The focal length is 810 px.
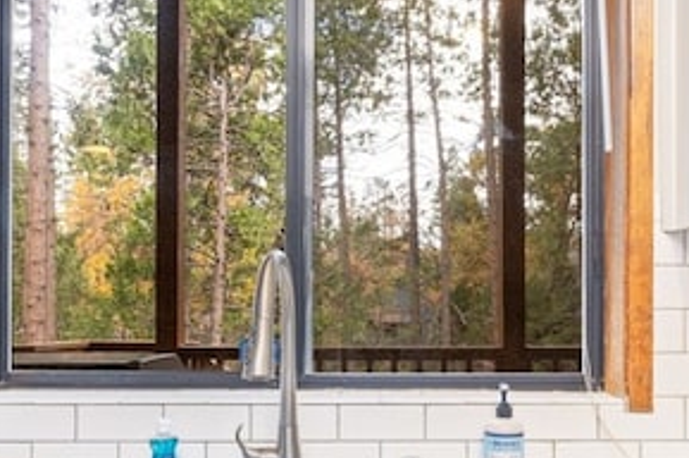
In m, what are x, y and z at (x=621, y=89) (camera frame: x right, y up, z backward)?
(0.51, 0.26, -1.50)

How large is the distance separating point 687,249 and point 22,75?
1.33 meters

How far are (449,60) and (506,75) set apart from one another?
4.7 inches

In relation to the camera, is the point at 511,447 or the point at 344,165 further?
the point at 344,165

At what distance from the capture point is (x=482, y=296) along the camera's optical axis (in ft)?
5.40

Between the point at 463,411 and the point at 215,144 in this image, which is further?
the point at 215,144

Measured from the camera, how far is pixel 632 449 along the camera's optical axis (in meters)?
1.39

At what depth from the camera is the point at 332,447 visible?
142cm

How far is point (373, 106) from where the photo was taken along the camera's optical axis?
166cm

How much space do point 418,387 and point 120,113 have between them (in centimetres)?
82

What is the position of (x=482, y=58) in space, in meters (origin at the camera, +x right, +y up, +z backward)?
(0.29, 0.35, -1.68)

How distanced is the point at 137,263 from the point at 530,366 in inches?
32.7

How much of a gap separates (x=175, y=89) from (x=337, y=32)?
350 millimetres

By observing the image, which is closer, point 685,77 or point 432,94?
point 685,77

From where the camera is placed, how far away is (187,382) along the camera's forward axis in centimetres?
153

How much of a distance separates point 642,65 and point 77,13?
112 cm

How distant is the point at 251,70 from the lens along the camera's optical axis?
1.67 m

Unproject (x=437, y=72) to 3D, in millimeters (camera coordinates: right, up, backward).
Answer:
(193, 315, -1676)

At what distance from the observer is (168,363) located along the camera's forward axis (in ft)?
5.38

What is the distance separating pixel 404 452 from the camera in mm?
1408

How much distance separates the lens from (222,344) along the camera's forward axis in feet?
5.40
